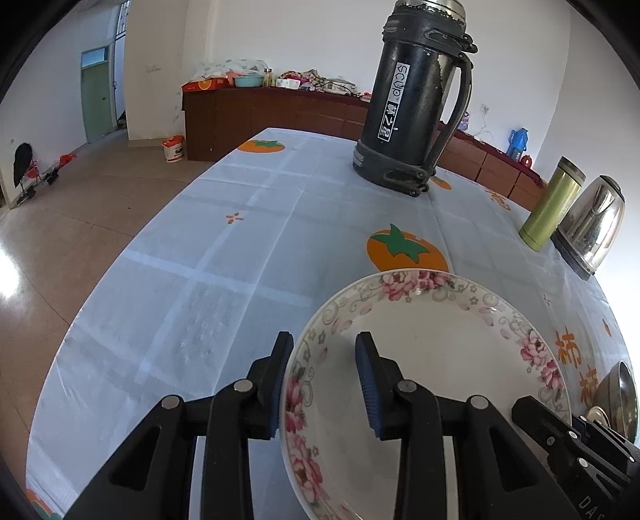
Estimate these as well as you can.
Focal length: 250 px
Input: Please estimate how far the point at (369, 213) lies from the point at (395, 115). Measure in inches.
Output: approx. 5.7 in
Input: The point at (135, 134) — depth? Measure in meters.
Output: approx. 2.285 m
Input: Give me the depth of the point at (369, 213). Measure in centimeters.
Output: approx. 28.4 cm
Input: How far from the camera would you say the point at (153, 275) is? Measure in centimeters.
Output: approx. 17.4 cm
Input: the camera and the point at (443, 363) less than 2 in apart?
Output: no
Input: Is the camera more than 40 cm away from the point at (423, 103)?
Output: no
